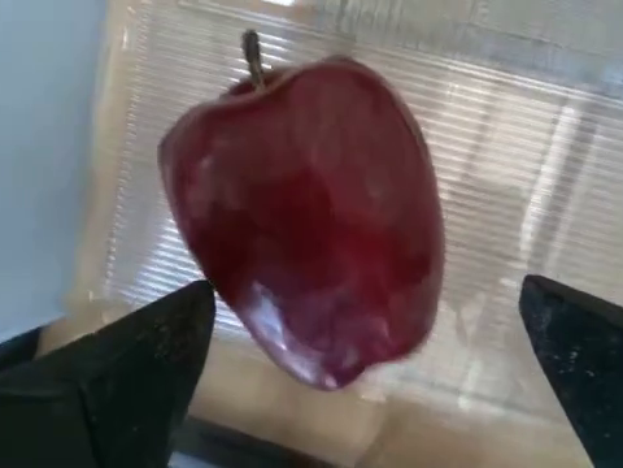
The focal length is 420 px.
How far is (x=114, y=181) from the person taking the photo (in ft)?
0.555

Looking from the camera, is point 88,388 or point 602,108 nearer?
point 88,388

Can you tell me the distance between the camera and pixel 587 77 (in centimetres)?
13.9

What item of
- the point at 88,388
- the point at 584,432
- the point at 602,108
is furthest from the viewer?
the point at 602,108

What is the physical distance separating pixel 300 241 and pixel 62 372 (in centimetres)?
5.0

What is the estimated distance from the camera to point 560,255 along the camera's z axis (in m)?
0.150

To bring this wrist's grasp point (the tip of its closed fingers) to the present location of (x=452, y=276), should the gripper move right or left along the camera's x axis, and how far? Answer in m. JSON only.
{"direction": "right", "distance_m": 0.040}

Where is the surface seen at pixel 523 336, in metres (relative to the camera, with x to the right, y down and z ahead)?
(0.081, 0.039, 0.157)

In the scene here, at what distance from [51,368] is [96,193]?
4.82 inches

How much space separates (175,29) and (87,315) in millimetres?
121

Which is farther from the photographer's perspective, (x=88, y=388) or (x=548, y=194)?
(x=548, y=194)

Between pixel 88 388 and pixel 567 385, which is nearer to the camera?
pixel 88 388

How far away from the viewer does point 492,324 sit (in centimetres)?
15.8

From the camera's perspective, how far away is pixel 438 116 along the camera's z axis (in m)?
0.148

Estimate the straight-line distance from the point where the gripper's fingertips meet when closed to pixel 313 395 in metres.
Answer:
0.080

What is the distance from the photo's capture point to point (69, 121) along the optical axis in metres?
0.162

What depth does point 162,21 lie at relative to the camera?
0.515 ft

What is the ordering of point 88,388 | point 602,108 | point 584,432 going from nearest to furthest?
point 88,388
point 584,432
point 602,108

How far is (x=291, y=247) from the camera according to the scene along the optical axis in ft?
0.310

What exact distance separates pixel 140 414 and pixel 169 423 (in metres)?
0.013

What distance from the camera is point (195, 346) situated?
98 millimetres

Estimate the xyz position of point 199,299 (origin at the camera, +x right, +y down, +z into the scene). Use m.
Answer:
(-0.026, 0.015, 0.100)

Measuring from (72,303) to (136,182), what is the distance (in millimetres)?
61

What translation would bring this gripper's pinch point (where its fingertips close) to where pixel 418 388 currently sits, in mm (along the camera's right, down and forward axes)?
(29, 43, 58)

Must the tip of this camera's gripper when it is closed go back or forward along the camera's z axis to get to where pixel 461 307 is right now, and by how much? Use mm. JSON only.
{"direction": "forward", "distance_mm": 50}

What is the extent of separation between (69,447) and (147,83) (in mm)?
138

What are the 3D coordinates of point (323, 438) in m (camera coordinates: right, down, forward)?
(0.005, 0.086, 0.175)
